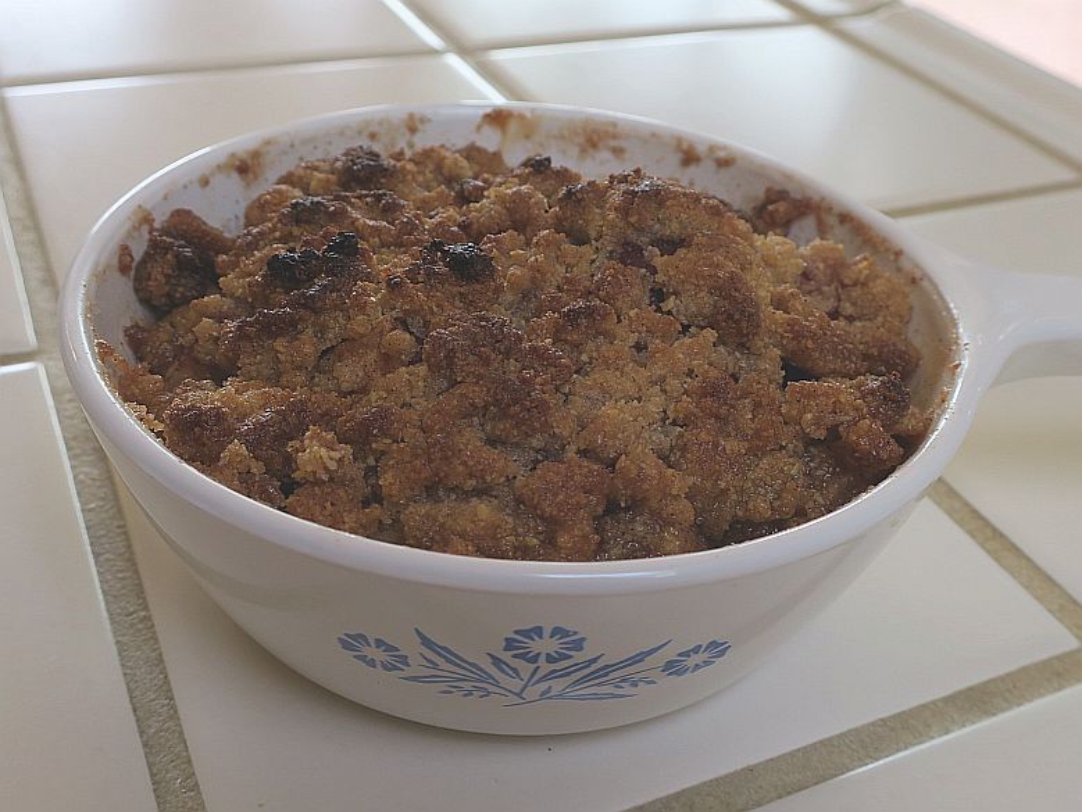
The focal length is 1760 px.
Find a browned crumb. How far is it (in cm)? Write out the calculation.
Pixel: (518, 360)
Edge pixels: (129, 326), (907, 393)
Size in pixels = √((907 - 129)² + (393 - 326)²) = 781 px
Physical size ≈ 14.0 cm
Distance = focal length × physical size / size in pixels = 1760 × 14.0 / 781 = 31.5 cm
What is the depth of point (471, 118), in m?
0.387
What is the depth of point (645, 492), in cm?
29.7
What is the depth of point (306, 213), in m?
0.341
